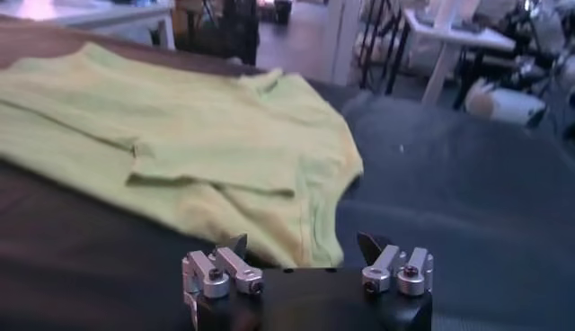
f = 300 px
please estimate depth for pixel column 349, row 28
About 1.085 m from the camera.
please estimate depth for pixel column 446, row 116
About 0.518 m from the camera.
please estimate depth for pixel column 152, row 14
About 1.101 m from the camera.
please estimate depth for pixel column 15, row 302
About 0.199 m from the camera.
please estimate depth for pixel column 314, row 227
About 0.273 m from the camera.
please estimate depth for pixel column 418, row 201
About 0.326 m from the camera.
What's the camera's distance to pixel column 398, row 93?
Maybe 2.800 m.
